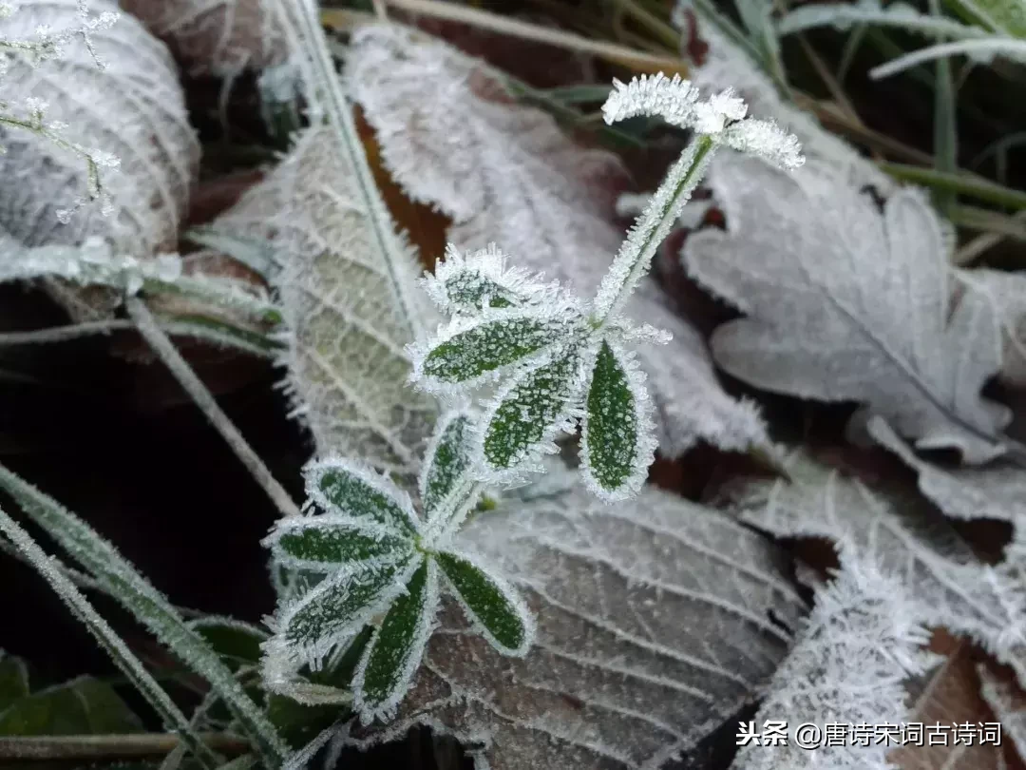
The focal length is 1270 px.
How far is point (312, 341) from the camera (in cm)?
20.1
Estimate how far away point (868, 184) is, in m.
0.238
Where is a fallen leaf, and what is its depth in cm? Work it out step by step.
Pixel: (849, 303)
Endpoints: (711, 182), (1003, 438)
Size in pixels = √((1003 - 711)² + (438 - 182)²) = 388 px
Real size ≈ 6.7 cm
Depth = focal length × real size / size in pixels = 1270 × 6.7 / 388 = 21.9 cm
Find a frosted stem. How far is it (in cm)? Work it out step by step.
Pixel: (207, 406)
Endpoints: (127, 298), (294, 514)
Size in pixels = √((294 - 127)² + (514 - 298)²) = 273 px
Real size ≈ 4.2 cm
Depth = focal length × real size / size in pixels = 1270 × 4.2 / 273 = 19.5 cm
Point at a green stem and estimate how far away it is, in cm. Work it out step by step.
Pixel: (652, 229)
Endpoints: (594, 325), (709, 137)
Size in pixels = √((709 - 594)² + (325 - 137)²) = 220 px
Real size ≈ 2.6 cm
Depth = focal length × real size / size in pixels = 1270 × 2.6 / 220 = 15.0 cm
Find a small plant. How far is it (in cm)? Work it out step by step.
Pixel: (567, 330)
Endpoints: (478, 469), (728, 89)
Size in pixels = √((728 - 478)² + (469 - 89)²) = 455 px
Real size ≈ 5.4 cm
Depth = focal length × real size / size in pixels = 1270 × 5.4 / 455 = 15.1 cm
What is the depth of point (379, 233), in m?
0.196
